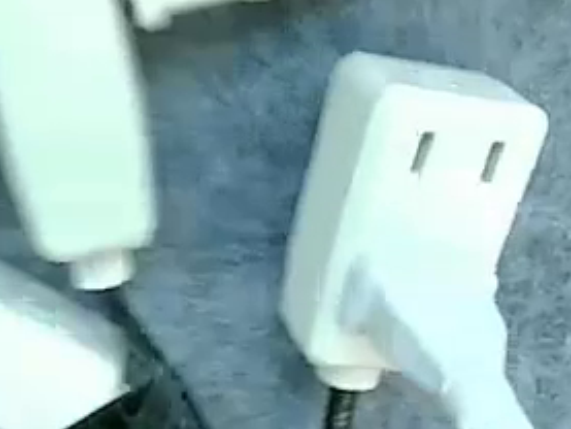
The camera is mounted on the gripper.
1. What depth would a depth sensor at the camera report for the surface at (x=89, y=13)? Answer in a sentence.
The surface at (x=89, y=13) appears at a camera distance of 12.6cm.
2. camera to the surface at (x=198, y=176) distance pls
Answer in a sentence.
From the lens, the surface at (x=198, y=176) is about 16.1cm away.
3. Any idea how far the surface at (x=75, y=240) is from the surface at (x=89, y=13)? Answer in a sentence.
Between the surface at (x=75, y=240) and the surface at (x=89, y=13), the distance is 3.3cm.
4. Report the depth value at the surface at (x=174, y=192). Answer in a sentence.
The distance from the camera to the surface at (x=174, y=192) is 16.2cm.
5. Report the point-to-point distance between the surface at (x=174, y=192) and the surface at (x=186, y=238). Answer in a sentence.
The direct distance between the surface at (x=174, y=192) and the surface at (x=186, y=238) works out to 0.9cm.
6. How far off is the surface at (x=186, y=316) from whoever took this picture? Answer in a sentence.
In camera coordinates, the surface at (x=186, y=316) has a depth of 16.9cm.
